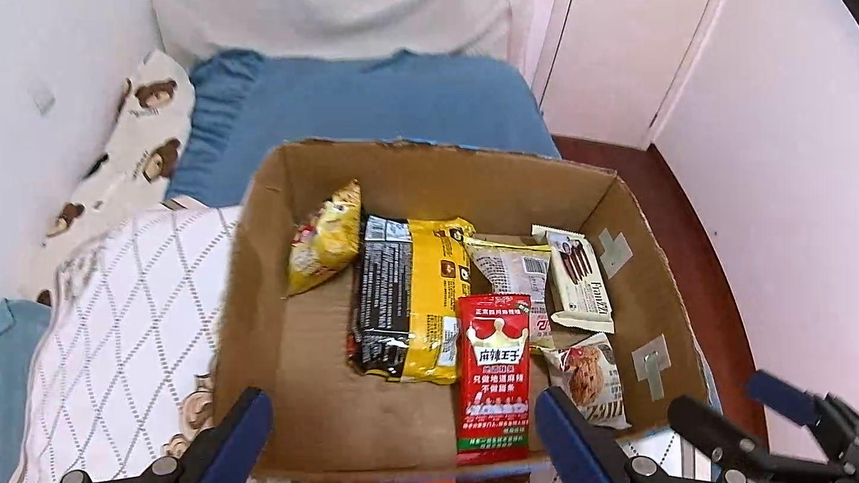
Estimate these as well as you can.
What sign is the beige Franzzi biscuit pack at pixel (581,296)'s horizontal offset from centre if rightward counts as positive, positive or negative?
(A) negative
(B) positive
B
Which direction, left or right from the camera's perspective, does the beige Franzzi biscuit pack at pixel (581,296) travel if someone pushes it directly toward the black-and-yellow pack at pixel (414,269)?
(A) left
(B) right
A
